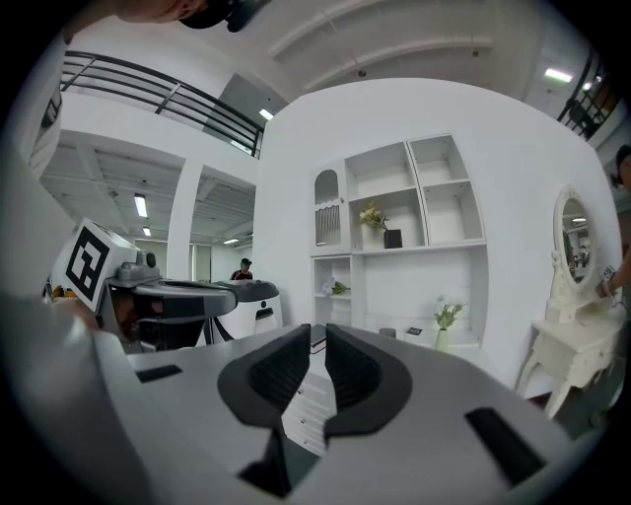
How far does the camera sit from the spot at pixel (213, 218)? Give it in mm. No need to be exact. Format: JSON Answer: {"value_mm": 3592}
Say the depth of the spot at pixel (362, 140). Give it in mm. No need to be exact. Format: JSON Answer: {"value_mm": 1071}
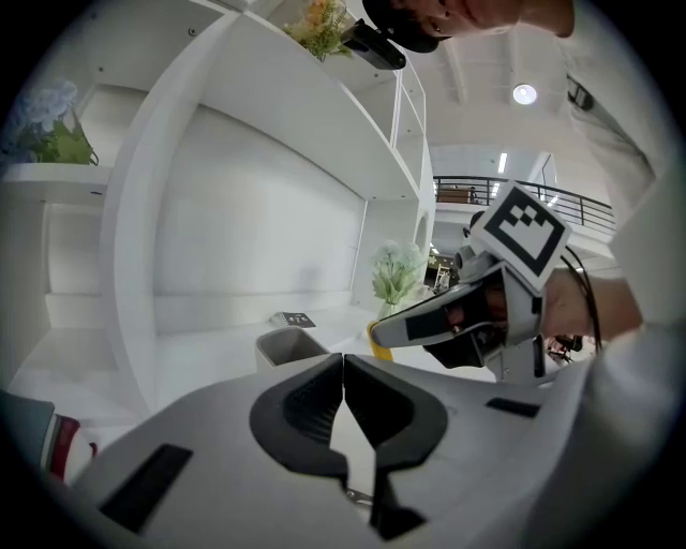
How far does the camera sit from the spot at pixel (386, 159)? Give it in mm. No need to be exact. Format: JSON Answer: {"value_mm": 373}
Say the depth of the spot at pixel (336, 317). Give it in mm. No need to be exact. Format: JSON Answer: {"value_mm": 546}
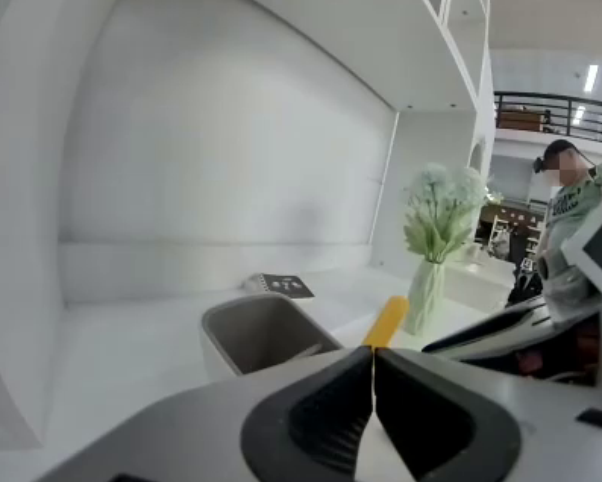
How far does the camera sit from the spot at pixel (219, 279)? Give it in mm. No need to be exact. Format: JSON Answer: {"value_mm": 413}
Say the depth of the spot at pixel (563, 90). Give it in mm. No need to be exact. Format: JSON Answer: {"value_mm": 1865}
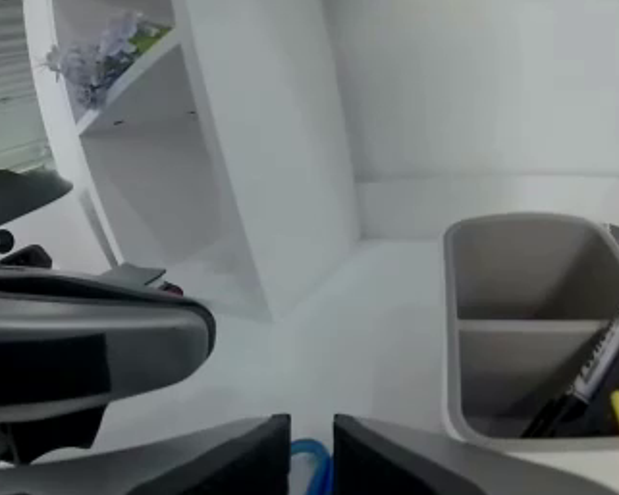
How far does the camera sit from the spot at pixel (137, 216)? Give it in mm. No need to be exact. Format: JSON Answer: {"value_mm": 401}
Say the depth of the spot at pixel (280, 131). Give it in mm. No need to be exact. Format: JSON Answer: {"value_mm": 266}
